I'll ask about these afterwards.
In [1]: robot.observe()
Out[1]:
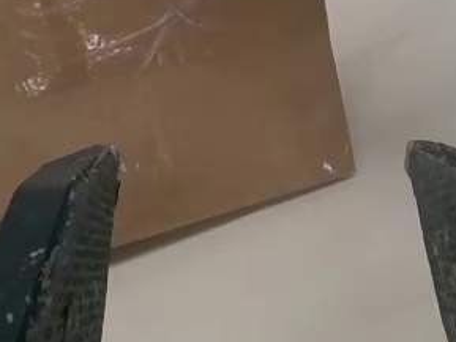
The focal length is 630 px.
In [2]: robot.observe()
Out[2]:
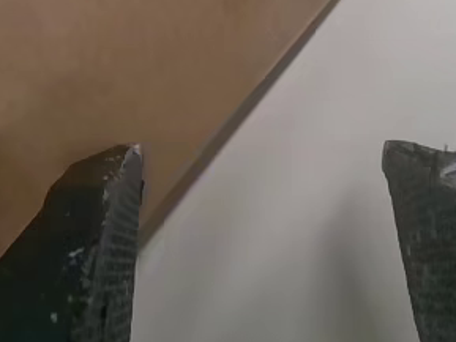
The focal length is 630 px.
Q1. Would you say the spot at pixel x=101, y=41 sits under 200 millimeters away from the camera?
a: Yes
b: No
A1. a

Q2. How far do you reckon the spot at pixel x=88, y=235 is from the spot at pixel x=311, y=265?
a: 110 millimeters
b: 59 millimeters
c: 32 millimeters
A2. b

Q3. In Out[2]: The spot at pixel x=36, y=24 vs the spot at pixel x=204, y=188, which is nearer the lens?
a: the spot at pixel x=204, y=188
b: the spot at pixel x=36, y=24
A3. b

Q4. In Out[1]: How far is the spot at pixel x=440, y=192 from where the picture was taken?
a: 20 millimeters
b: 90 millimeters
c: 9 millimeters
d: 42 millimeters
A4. b

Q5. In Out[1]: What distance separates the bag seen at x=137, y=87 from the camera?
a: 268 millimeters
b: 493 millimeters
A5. a

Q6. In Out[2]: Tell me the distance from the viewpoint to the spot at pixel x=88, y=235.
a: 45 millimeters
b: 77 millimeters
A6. b

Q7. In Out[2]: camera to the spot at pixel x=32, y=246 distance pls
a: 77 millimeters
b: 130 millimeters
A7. a

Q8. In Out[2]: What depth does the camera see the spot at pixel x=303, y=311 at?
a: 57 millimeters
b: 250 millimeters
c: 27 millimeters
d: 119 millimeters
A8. d

